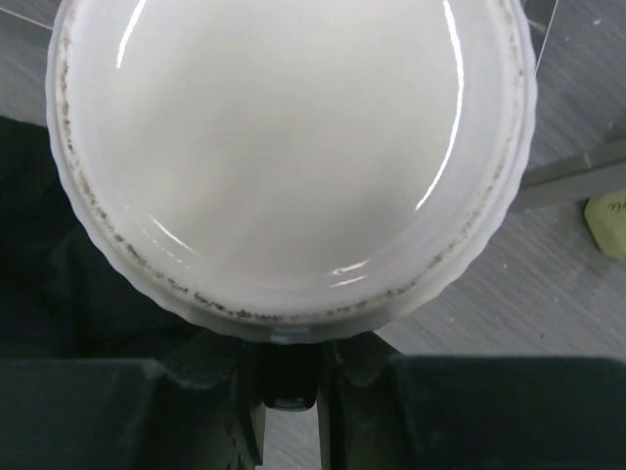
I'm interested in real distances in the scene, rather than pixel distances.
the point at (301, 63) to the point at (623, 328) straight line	330 mm
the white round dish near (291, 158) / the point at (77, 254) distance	153 mm
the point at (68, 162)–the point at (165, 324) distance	151 mm
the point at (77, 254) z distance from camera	189 mm
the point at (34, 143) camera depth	177 mm
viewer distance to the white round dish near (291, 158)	79 mm
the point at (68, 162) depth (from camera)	70 mm
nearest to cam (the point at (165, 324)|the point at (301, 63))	the point at (301, 63)
